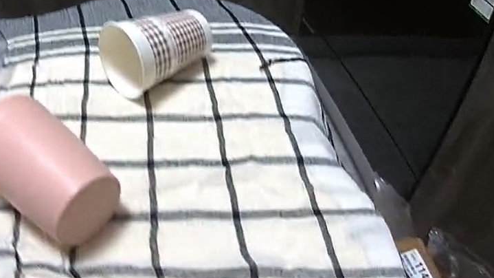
In a mirror-image copy of the picture, is the pink cup at x=44, y=165 farther right than the patterned paper cup at x=154, y=48?
yes
Suppose the patterned paper cup at x=154, y=48 gets towed away from the pink cup at x=44, y=165. Which side of the patterned paper cup at x=154, y=48 is at the front, right or left?
right
If this picture were rotated 90 degrees counterclockwise, which of the patterned paper cup at x=154, y=48 or the pink cup at x=44, y=165 would be further left?
the patterned paper cup
